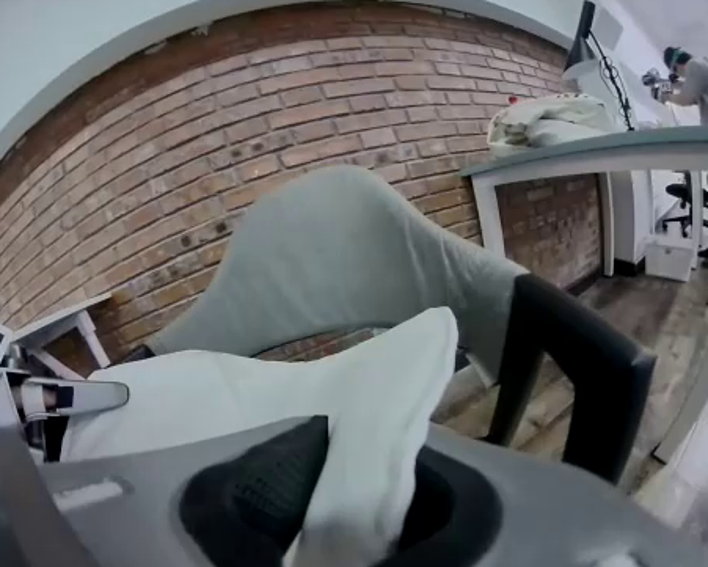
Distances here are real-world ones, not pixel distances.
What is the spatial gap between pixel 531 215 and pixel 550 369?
63.8 centimetres

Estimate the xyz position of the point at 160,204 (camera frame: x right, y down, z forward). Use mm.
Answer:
(-538, -231, 538)

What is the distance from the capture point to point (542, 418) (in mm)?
575

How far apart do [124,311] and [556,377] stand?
4.890 ft

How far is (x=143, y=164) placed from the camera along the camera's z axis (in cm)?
50.0

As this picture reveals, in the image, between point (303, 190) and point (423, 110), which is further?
point (423, 110)

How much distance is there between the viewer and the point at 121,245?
0.52m

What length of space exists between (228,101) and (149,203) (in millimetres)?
366

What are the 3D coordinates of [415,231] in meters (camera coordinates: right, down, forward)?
(0.074, -0.063, 0.280)

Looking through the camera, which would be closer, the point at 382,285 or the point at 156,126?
the point at 382,285

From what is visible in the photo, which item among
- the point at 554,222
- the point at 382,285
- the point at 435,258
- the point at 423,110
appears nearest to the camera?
the point at 435,258

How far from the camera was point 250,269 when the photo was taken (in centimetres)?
38.5

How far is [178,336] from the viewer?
1.053 feet

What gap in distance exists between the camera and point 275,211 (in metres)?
0.38

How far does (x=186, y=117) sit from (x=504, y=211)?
1.13 m

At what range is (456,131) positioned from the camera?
0.74m

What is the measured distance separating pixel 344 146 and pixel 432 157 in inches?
11.71

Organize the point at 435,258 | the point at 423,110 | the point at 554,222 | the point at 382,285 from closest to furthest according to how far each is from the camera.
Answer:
1. the point at 435,258
2. the point at 382,285
3. the point at 423,110
4. the point at 554,222

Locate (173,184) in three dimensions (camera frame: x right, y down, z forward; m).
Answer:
(-0.498, -0.286, 0.540)

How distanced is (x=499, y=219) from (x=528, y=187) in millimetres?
234

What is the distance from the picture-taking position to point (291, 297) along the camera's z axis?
1.287 feet

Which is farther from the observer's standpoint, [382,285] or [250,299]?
[250,299]

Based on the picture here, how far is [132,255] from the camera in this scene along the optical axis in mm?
534
